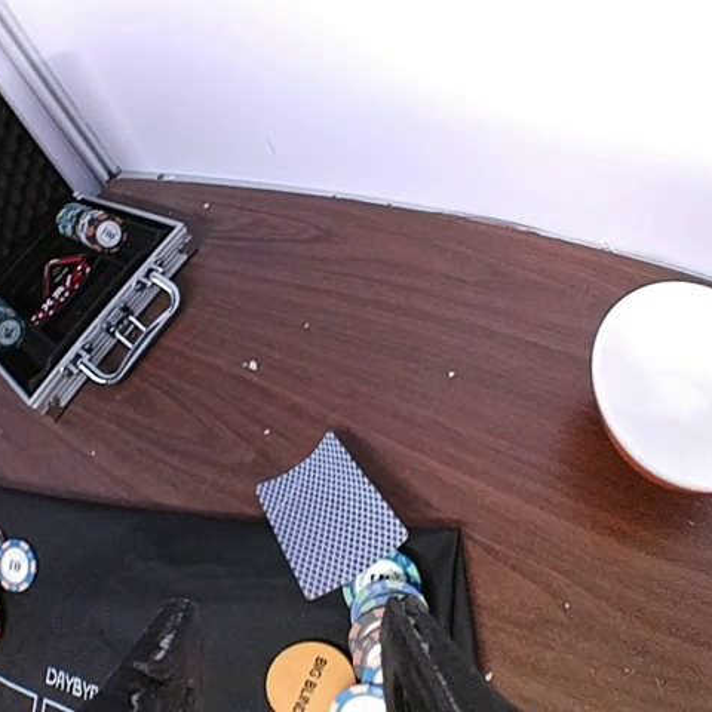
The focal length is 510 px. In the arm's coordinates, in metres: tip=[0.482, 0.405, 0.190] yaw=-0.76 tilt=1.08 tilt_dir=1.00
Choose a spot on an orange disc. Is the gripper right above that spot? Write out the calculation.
Orange disc: pixel (310, 674)
Going straight down, the gripper lands at: (402, 648)
Error right in the image ≈ -0.048 m
Error up in the image ≈ -0.011 m
Image right, in the arm's axes = (cos(yaw), sin(yaw)) = (cos(-0.76), sin(-0.76)) = (0.725, -0.689)
Image up, in the arm's axes = (-sin(yaw), cos(yaw)) = (0.689, 0.725)
Move = error right × image right + error up × image up = -0.048 × (0.725, -0.689) + (-0.011) × (0.689, 0.725) = (-0.042, 0.025) m
Target = tip + move = (0.482, 0.405) + (-0.042, 0.025) = (0.440, 0.430) m
Length of the move = √((-0.042)² + 0.025²) = 0.049 m
Lined up (within 0.02 m)? 0.049 ≥ 0.02, so no
